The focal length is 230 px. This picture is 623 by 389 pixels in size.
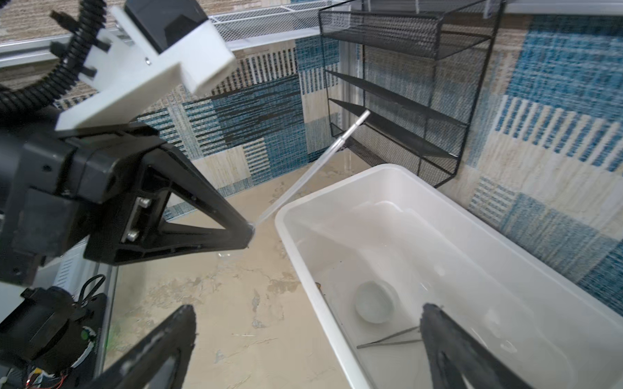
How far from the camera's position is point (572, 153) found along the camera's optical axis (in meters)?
0.353

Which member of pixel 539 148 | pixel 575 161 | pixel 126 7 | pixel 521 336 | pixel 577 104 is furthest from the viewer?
pixel 539 148

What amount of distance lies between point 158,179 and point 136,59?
6.0cm

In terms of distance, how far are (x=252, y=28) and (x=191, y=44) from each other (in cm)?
50.9

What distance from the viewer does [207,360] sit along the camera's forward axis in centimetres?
37.9

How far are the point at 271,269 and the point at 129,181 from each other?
39.8 cm

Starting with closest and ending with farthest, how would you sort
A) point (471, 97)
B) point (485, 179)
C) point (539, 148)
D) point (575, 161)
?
point (575, 161), point (539, 148), point (471, 97), point (485, 179)

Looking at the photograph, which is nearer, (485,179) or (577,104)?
(577,104)

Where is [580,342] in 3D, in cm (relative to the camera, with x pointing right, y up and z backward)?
(24.7, -12.7, -22.1)

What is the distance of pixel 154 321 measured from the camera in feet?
1.421

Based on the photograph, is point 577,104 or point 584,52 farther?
point 577,104

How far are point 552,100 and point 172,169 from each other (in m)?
0.506

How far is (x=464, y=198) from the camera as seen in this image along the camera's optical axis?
53.6 centimetres

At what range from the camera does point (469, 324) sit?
34.6 centimetres

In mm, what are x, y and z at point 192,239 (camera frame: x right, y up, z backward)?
(-79, -28, -156)

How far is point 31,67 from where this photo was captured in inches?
16.63

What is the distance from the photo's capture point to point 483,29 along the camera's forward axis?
1.149 feet

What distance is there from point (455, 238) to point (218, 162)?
2.000 ft

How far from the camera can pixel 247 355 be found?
37.8cm

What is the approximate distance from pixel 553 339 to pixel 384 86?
0.561 m

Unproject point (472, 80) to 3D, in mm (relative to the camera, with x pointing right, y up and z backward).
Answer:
(290, 194, -419)

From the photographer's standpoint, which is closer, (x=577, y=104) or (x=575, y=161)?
(x=577, y=104)

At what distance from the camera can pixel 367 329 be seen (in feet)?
1.259
